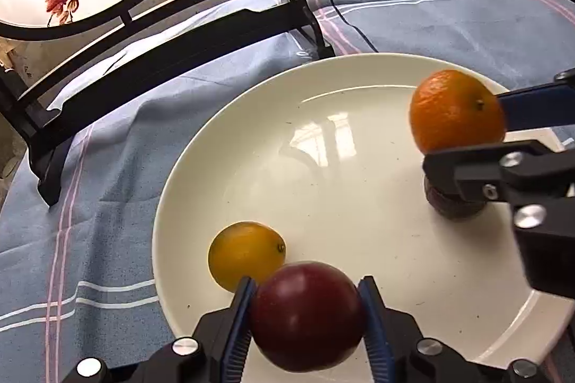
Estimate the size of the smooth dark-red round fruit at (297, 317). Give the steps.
Actual span ~ 3.6 cm
Opposite edges: (250, 327), (362, 305)
Apparent span = sqrt((362 - 250)**2 + (327 - 305)**2) = 114 px
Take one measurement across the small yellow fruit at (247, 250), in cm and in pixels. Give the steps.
Actual span ~ 3.9 cm
Opposite edges: (214, 279), (272, 229)
Apparent span = sqrt((272 - 214)**2 + (279 - 229)**2) = 77 px
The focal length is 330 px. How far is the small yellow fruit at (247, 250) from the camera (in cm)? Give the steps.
Depth = focal length * actual span / apparent span = 330 * 3.9 / 77 = 16.7 cm
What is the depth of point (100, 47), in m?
0.257
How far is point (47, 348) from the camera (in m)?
0.179
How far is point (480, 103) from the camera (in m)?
0.109
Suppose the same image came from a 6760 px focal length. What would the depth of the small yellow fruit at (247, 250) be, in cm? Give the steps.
Depth = focal length * actual span / apparent span = 6760 * 3.9 / 77 = 342.4 cm
